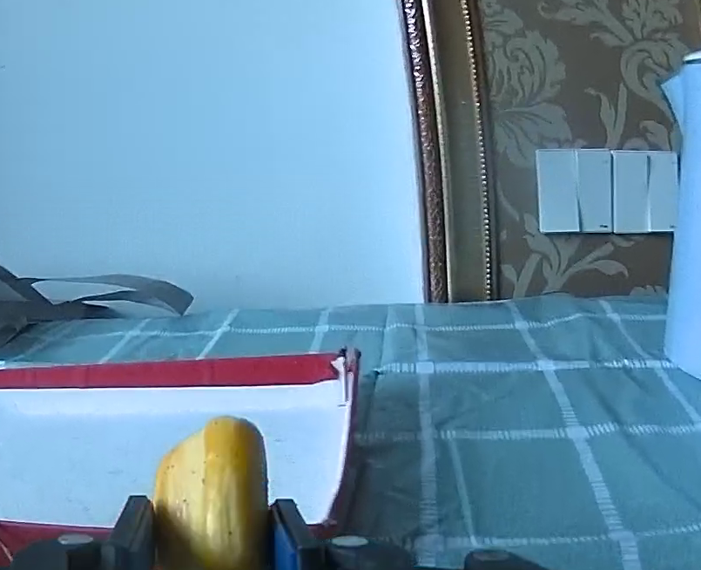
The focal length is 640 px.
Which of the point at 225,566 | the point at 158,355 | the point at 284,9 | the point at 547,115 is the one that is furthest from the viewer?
the point at 284,9

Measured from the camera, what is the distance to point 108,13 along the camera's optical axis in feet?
2.453

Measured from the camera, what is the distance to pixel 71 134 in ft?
2.577

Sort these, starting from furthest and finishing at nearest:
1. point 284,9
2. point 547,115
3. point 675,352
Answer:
point 284,9 → point 547,115 → point 675,352

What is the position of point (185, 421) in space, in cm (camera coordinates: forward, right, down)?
(39.5, -10.3, 8.6)

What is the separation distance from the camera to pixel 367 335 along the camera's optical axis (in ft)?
1.839

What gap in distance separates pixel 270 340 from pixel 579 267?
1.210 feet

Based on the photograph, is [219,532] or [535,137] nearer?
[219,532]

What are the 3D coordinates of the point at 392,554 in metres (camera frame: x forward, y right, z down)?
(0.090, 0.007, 0.039)

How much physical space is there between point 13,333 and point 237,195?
1.055 ft

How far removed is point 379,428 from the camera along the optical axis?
38.5 centimetres

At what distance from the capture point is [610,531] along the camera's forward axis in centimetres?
26.8

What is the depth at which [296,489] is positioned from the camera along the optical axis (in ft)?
1.036

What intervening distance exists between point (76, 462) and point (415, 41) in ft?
1.726

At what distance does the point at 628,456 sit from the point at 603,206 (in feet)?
1.360

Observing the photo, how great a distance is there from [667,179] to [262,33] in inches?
19.68

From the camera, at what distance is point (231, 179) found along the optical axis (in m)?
0.787

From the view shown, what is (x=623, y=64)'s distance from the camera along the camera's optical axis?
2.152 ft

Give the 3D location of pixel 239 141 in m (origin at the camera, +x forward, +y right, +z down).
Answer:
(0.776, -0.131, -0.177)

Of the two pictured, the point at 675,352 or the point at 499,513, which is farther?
the point at 675,352

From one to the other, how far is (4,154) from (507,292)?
2.223 ft

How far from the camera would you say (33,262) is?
82.7cm

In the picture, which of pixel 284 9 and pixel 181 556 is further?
pixel 284 9
